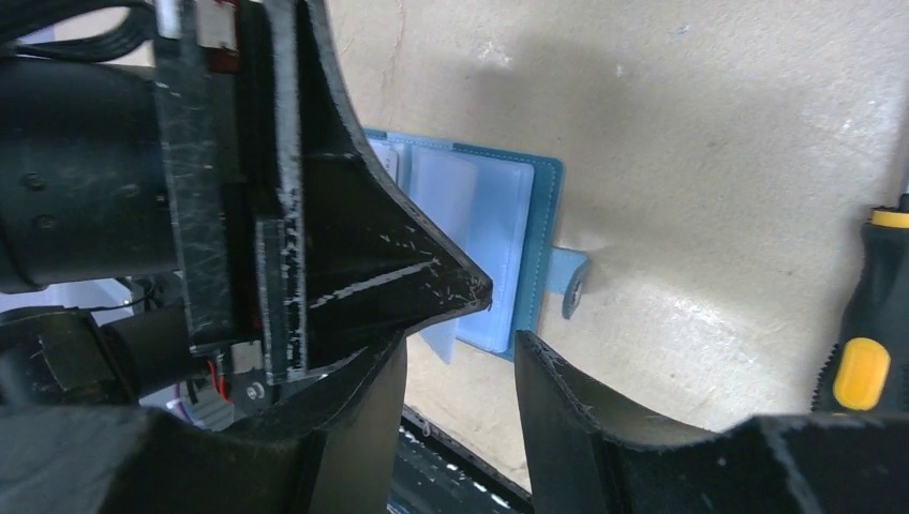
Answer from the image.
### If the gripper moves 0.053 m in the direction it points, is it still short of the holder at (494, 241), or not? Yes or no?
yes

### Sighting down the gripper, is the holder at (494, 241) within 0.01 m of that line? Yes or no?
no

